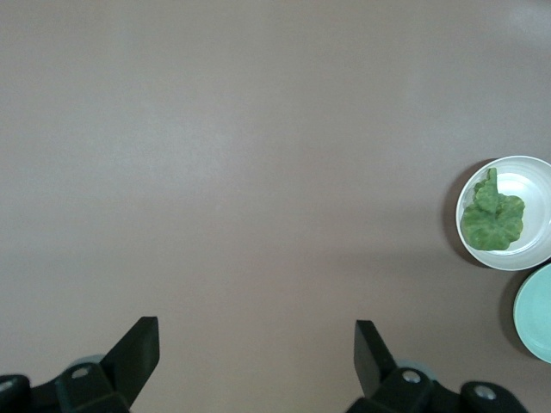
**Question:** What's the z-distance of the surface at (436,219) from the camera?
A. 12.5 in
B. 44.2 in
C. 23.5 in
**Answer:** C

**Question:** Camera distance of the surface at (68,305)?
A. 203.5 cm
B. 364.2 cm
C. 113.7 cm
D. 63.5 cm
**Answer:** D

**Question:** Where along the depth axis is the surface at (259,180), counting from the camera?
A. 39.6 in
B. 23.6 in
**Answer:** B

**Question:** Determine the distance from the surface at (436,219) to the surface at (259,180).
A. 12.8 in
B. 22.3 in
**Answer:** A

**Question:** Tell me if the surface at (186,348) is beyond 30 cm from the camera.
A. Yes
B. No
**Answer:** A

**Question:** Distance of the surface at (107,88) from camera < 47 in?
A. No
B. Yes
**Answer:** B

